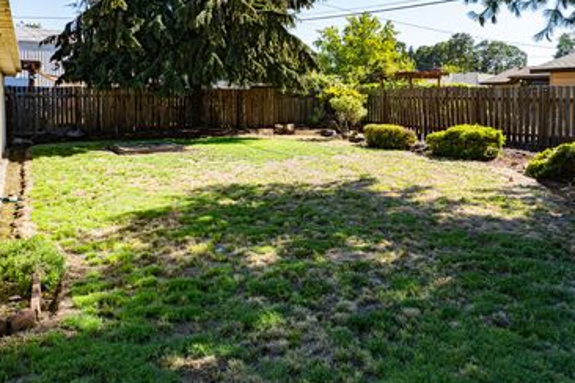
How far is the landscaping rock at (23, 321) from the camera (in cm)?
294.9
